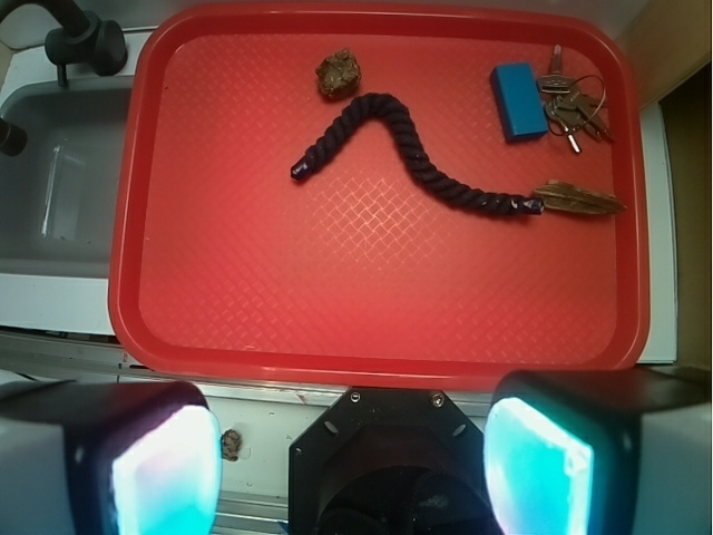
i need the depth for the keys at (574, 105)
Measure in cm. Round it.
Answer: About 28 cm from the camera.
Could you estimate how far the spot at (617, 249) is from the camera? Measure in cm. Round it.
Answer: I'd say 28 cm.
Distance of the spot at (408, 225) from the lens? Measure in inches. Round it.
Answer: 11 in from the camera.
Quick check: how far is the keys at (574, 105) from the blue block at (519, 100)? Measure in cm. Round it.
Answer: Estimated: 5 cm.
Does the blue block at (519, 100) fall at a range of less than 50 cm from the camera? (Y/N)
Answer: Y
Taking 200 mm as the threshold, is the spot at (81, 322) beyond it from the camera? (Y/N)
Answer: Y
